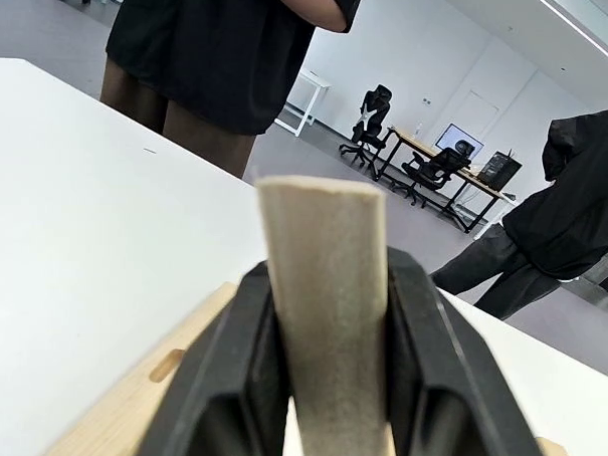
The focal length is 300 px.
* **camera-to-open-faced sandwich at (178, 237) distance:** Not in this picture
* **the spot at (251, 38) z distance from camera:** 0.685m
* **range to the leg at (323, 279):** 0.061m
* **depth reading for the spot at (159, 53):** 0.714m
